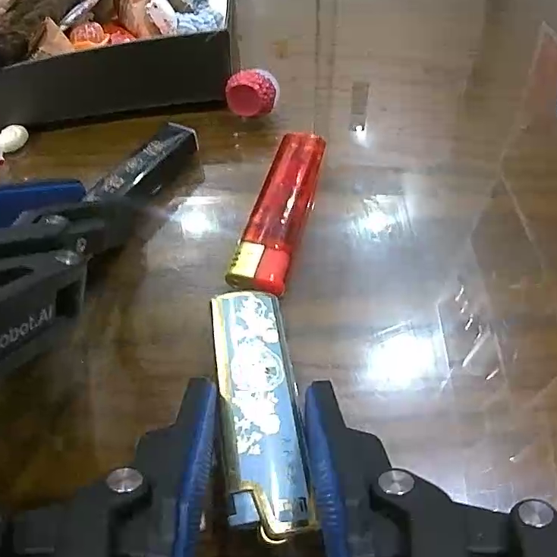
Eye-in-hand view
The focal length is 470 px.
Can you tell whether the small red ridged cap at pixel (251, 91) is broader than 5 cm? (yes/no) No
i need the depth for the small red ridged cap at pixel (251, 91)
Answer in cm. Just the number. 21
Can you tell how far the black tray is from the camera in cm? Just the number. 21
